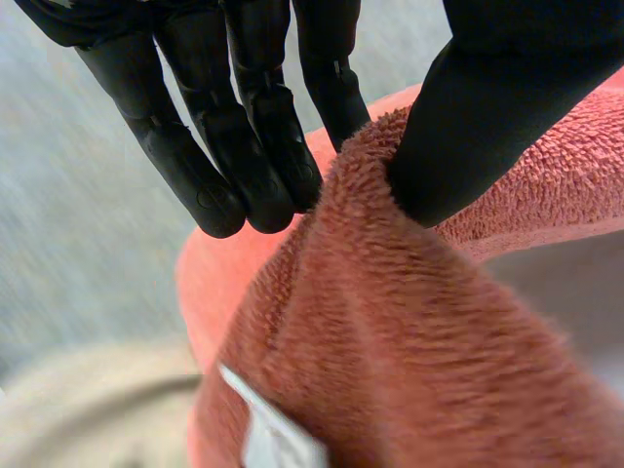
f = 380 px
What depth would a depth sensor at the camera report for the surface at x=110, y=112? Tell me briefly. Around 54.9 centimetres.
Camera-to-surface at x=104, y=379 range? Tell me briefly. Around 27.6 centimetres.
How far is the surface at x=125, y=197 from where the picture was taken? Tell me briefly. Roughly 56.1 centimetres from the viewpoint.
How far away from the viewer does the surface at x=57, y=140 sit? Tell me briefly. That's 53.3 centimetres.
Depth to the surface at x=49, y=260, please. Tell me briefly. About 54.2 centimetres from the camera.
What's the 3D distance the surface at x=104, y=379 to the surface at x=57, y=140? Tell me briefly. The distance is about 40.9 centimetres.
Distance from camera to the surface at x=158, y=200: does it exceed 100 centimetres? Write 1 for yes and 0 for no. 0
